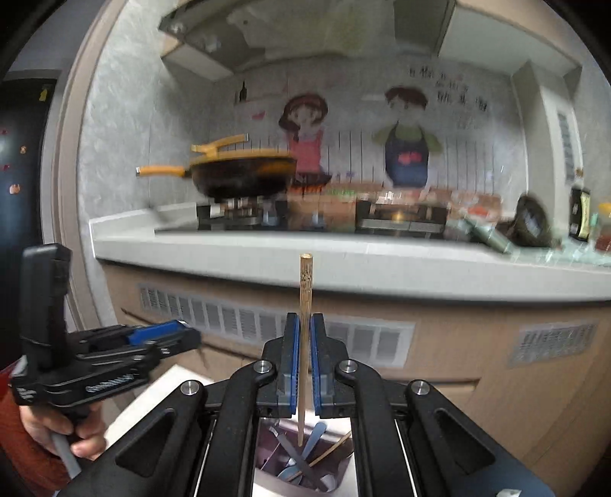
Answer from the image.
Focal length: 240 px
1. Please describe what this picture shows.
A black gripper with blue-lined fingers holds a thin upright stick above a container of utensils in a kitchen, while a hand holds a second gripper device at the left and a pan rests on the stove behind.
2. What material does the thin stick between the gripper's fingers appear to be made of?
Wood or bamboo
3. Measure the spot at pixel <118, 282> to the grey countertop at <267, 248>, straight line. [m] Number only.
0.511
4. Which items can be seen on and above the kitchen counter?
A lidded pan, a stove, a dark bottle, and cartoon figures on the wall
